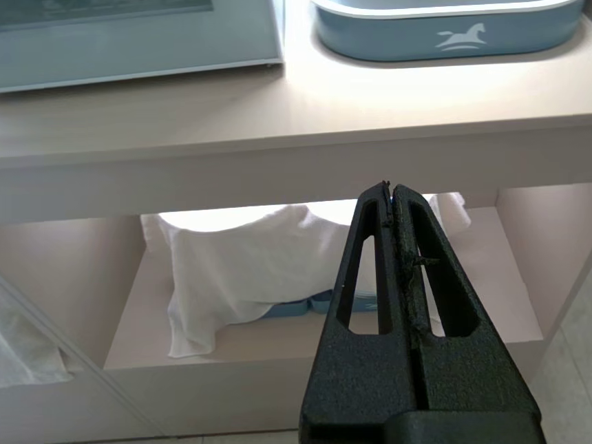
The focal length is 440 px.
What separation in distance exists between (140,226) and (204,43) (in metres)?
0.605

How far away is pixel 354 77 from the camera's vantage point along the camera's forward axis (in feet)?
1.668

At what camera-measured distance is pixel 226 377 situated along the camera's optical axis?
2.899 ft

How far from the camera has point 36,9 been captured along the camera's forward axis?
49.7 centimetres

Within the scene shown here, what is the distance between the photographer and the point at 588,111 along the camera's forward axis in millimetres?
408

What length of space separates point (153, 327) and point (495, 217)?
0.755 meters

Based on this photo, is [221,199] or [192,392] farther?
[192,392]

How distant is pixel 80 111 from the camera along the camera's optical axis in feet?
1.728

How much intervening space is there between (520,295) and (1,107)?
860 millimetres

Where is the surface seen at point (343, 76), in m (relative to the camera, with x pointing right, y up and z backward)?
(0.056, 0.167, -0.511)

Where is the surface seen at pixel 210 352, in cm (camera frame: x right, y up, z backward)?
(-15.5, -24.2, -85.4)

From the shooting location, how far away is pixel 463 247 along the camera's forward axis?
36.10 inches

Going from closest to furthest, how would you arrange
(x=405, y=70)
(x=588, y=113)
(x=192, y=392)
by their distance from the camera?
1. (x=588, y=113)
2. (x=405, y=70)
3. (x=192, y=392)

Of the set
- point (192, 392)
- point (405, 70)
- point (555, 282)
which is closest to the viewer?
point (405, 70)

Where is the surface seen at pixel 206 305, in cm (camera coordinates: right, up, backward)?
(-15.8, -15.1, -82.9)

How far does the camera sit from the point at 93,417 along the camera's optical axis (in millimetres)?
1034

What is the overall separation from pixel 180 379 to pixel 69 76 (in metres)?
0.585

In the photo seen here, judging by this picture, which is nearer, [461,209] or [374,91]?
[374,91]

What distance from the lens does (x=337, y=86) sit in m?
0.499

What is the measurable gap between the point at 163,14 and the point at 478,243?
0.733 m

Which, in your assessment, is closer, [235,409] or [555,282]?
[555,282]

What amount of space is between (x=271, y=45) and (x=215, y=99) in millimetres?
88

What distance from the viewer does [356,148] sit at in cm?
45.6
